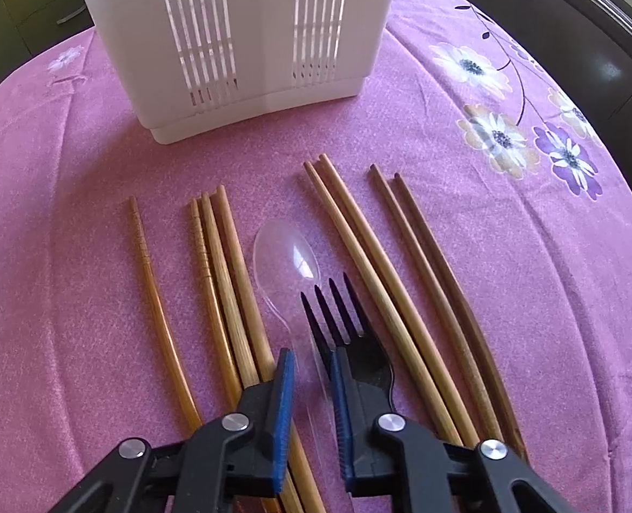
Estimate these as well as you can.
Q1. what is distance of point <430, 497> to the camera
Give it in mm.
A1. Approximately 48 mm.

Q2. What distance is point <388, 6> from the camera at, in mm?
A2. 129 mm.

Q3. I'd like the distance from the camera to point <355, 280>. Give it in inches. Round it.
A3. Roughly 6 in.

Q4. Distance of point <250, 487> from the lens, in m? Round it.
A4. I'd estimate 0.06 m.

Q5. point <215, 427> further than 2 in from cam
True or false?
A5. true

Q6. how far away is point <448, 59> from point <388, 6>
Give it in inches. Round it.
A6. Approximately 5 in.

